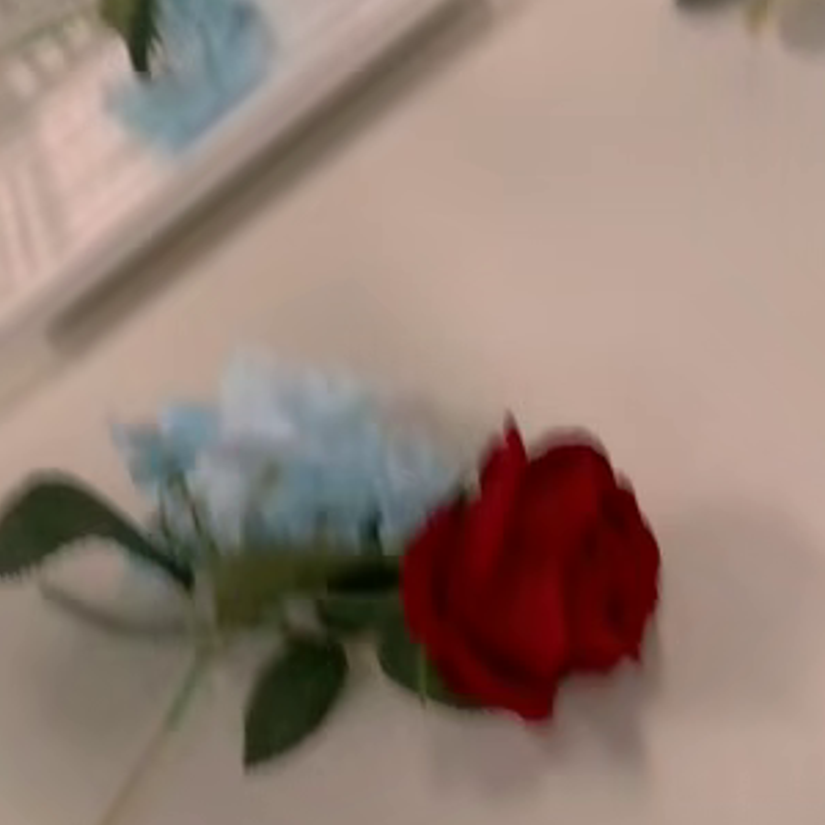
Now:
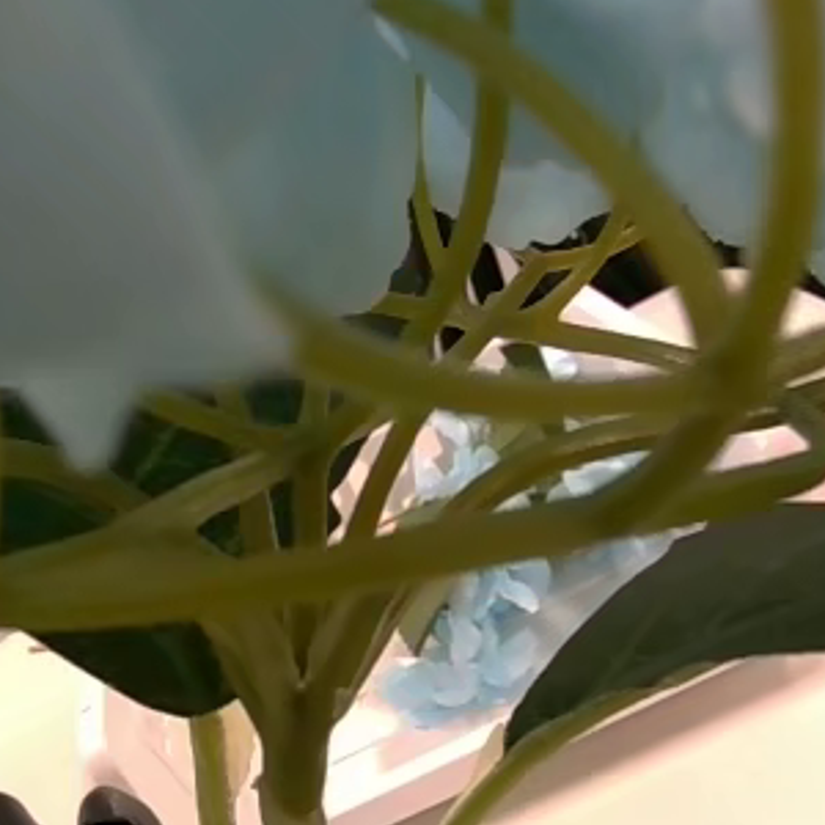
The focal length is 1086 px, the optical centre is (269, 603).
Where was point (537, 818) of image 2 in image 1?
[279, 208]
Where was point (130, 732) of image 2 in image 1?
out of view
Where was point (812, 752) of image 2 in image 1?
[507, 79]
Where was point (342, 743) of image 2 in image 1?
[115, 196]
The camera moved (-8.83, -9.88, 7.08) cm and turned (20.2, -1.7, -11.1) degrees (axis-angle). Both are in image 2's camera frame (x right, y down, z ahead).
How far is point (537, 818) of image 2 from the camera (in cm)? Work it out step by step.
Same point in image 1: (279, 208)
Lens distortion: small
With the camera's turn undone = (279, 208) rotated by (-20.2, 1.7, 11.1) degrees = (345, 616)
Parallax in y = 616 - 818 = -202 px
Pixels from centre = 616 - 603 = 13 px
Depth = (focal length * move down - pixels from centre * move ahead) / parallax = (1086 * (-9.88) - 13 * 7.08) / (-202) = (-10729.68 - 92.04) / (-202) = -10821.72 / (-202) = 53.6 cm
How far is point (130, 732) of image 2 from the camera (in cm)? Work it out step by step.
Same point in image 1: out of view, so can't triangulate
Depth ≈ 56.9 cm
